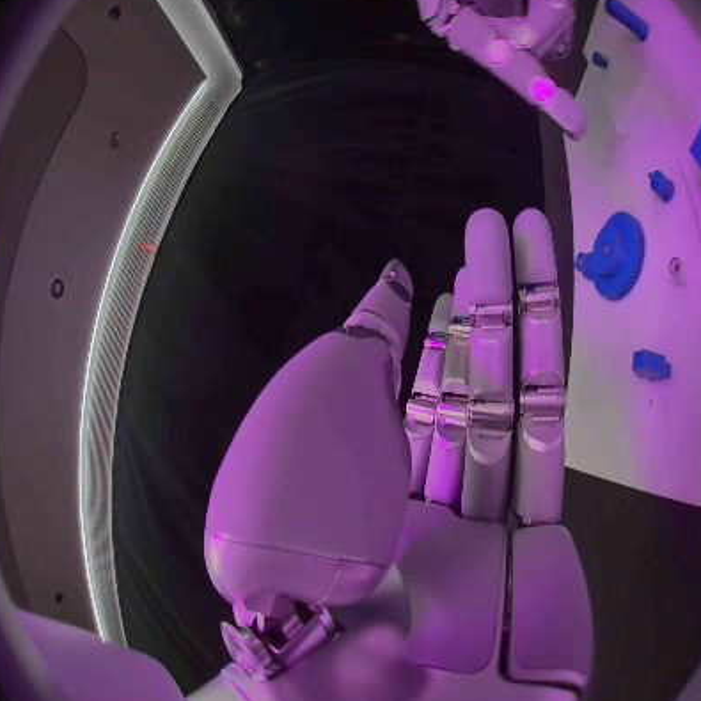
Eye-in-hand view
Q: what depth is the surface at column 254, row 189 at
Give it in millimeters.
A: Around 785 mm.
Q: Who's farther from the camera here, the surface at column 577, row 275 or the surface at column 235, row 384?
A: The surface at column 235, row 384.
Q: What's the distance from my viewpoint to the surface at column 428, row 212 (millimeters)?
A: Around 577 mm.
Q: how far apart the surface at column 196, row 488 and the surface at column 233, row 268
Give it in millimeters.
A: Around 636 mm.
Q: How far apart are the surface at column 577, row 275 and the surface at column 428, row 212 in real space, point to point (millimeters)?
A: Around 456 mm.
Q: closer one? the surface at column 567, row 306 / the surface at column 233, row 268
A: The surface at column 567, row 306.
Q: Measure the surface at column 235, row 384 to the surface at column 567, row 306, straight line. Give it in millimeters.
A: Around 794 mm.
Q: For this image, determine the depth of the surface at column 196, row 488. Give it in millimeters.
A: Around 729 mm.
